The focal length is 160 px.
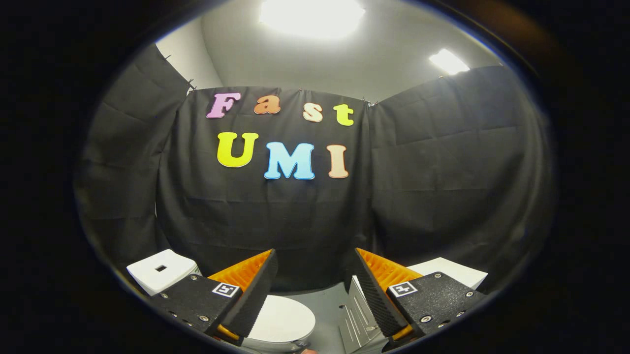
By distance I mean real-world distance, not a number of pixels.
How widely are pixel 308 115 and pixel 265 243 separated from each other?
120.7 cm

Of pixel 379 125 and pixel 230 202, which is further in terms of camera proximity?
pixel 379 125

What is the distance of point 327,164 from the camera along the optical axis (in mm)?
1226

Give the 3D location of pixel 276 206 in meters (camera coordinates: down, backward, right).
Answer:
(0.183, -1.074, -0.295)

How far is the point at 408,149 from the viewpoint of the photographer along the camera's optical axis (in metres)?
0.948

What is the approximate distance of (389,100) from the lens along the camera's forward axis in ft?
3.727

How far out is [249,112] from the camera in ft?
3.706

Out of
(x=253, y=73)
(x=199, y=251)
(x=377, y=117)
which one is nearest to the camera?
(x=199, y=251)

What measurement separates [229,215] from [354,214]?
3.087ft

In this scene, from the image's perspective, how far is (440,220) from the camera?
0.677 metres

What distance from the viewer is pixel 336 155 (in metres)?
1.256

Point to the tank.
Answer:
(160, 270)

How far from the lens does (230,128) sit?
3.487 feet

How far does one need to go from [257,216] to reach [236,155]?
52.6 centimetres

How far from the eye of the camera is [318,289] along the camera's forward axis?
1118mm

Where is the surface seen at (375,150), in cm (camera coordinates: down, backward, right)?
(-31.0, -122.8, 45.4)

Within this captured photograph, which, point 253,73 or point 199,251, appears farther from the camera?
point 253,73

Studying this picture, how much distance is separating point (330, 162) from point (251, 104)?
900 mm
